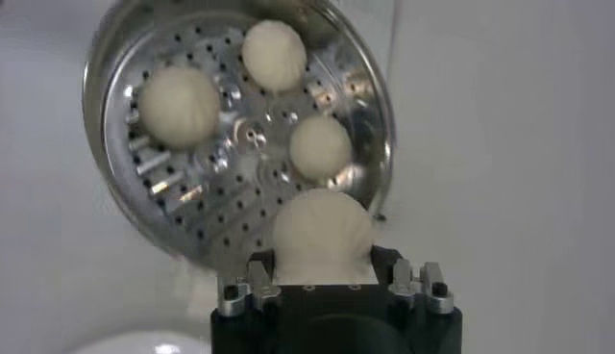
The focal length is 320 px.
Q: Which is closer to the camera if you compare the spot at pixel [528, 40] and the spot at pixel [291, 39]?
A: The spot at pixel [291, 39].
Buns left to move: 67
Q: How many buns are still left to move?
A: There are 67 buns left to move.
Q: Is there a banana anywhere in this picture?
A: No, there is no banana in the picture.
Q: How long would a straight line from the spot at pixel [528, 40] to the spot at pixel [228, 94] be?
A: About 23.4 inches.
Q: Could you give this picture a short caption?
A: Gripper holding a bun over a steamer
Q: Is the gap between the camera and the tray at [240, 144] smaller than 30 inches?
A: Yes.
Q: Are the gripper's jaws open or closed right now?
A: The jaws are partly open, closed around a pale bun rather than against each other.
